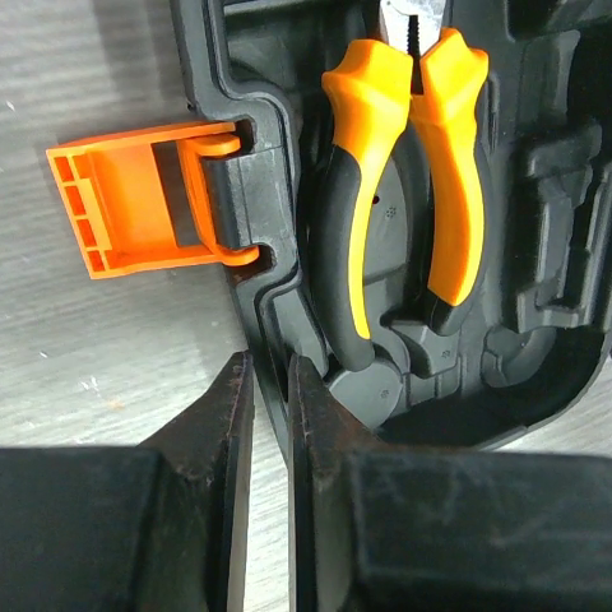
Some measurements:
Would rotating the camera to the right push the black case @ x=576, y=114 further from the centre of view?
No.
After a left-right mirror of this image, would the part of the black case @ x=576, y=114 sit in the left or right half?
Left.
